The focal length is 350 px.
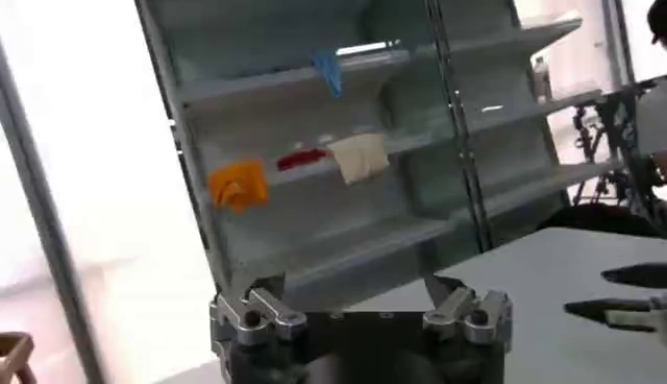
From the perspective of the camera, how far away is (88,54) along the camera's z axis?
4.973 ft

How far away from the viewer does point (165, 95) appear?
97.9cm

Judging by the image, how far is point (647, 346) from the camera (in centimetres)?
38.5

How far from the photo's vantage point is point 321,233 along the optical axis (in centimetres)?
159.8

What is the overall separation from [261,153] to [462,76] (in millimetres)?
1120

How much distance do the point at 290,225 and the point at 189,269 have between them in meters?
0.539

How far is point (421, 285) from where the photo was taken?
0.701 metres

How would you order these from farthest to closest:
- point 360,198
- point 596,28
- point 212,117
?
point 596,28 → point 360,198 → point 212,117

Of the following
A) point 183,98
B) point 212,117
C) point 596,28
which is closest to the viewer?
point 183,98

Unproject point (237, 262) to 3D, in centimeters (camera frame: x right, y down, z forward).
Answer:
(-42.2, 28.6, 148.6)

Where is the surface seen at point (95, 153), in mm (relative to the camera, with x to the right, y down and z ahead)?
(-1078, -190, 1537)

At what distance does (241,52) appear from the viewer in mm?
1528

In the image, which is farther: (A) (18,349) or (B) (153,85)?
(B) (153,85)

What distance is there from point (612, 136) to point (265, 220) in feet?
6.597

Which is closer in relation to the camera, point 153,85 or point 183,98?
point 183,98

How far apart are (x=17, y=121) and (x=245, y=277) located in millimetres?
1202

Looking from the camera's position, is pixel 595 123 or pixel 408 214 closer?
pixel 408 214

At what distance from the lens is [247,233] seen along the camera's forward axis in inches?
59.07

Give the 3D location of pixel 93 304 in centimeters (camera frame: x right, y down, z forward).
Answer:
(-109.4, 48.8, 154.4)

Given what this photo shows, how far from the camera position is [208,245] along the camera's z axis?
1.019 metres

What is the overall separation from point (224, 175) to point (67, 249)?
968 millimetres

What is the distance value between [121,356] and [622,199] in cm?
281.3

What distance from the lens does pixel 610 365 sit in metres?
0.370
